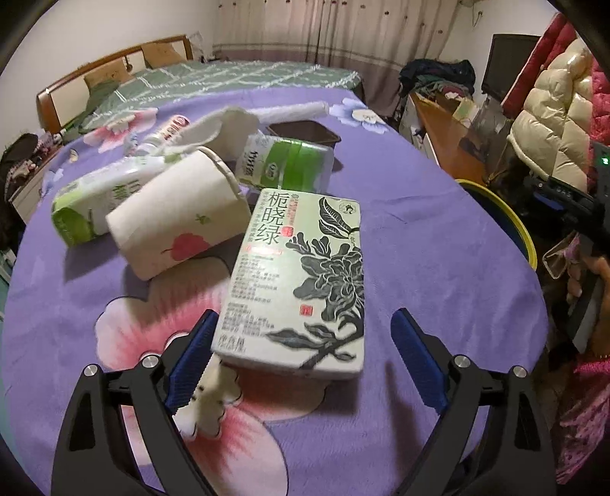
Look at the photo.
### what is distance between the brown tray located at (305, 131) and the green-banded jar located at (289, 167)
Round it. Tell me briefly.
I get 0.11 m.

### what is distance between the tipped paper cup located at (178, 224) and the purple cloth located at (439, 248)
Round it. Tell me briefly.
I get 0.21 m.

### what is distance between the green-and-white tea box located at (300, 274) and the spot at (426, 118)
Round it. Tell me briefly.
I get 1.39 m.

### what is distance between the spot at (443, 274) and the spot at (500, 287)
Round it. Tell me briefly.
I get 0.07 m.

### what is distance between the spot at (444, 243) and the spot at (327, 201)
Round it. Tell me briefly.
I get 0.12 m.

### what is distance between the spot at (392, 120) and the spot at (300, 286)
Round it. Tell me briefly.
I get 3.00 m.

